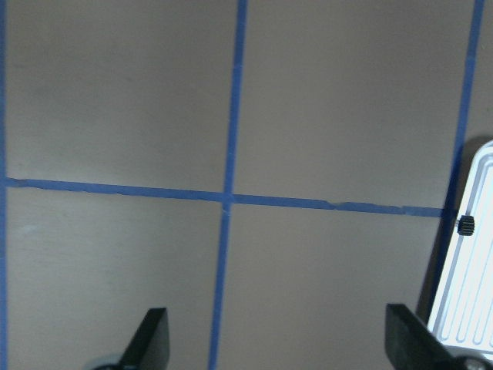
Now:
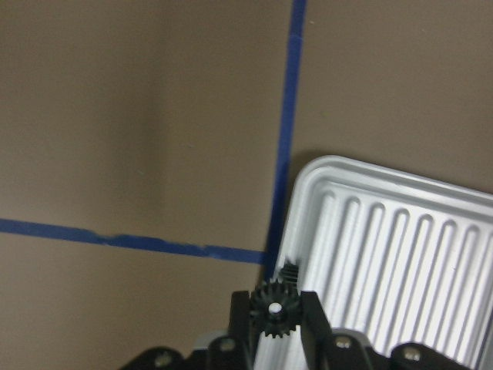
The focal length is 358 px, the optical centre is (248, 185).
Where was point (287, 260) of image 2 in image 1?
[463, 214]
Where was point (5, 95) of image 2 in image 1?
[271, 111]
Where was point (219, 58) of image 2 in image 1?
[416, 75]
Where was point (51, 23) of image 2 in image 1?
[303, 60]
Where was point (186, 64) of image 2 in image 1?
[393, 81]
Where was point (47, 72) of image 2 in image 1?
[300, 94]
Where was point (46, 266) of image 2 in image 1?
[296, 225]
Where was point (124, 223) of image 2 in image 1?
[348, 193]
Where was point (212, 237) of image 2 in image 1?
[409, 200]
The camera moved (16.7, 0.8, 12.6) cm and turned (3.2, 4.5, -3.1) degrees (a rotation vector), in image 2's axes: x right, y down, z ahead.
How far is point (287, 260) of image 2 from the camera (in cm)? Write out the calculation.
Same point in image 1: (463, 214)
Lens distortion: small
Corrected for the turn = (463, 214) rotated by (-3.2, -4.5, 3.1) degrees = (425, 243)
Shift in x = 425 - 287 = 138 px
Pixels from centre = 425 - 248 = 177 px
Depth = (focal length * move right - pixels from centre * move ahead) / shift = (358 * 16.7 - 177 * 12.6) / 138 = (5978.6 - 2230.2) / 138 = 3748.4 / 138 = 27.2 cm
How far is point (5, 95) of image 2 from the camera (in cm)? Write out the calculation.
Same point in image 1: (271, 111)
Lens distortion: small
Corrected for the turn = (271, 111) rotated by (-3.2, -4.5, 3.1) degrees = (246, 132)
Shift in x = 246 - 5 = 241 px
Pixels from centre = 246 - 248 = -2 px
Depth = (focal length * move right - pixels from centre * move ahead) / shift = (358 * 16.7 - (-2) * 12.6) / 241 = (5978.6 - (-25.2)) / 241 = 6003.8 / 241 = 24.9 cm
